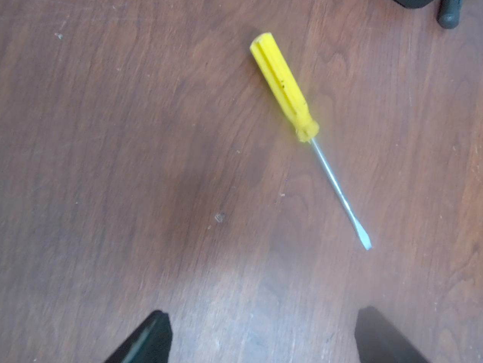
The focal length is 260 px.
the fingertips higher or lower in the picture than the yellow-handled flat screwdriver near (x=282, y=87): lower
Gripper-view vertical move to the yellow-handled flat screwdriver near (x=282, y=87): up
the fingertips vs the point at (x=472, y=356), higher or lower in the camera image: higher
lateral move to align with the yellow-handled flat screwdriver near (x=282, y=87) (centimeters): 1.0 to the right
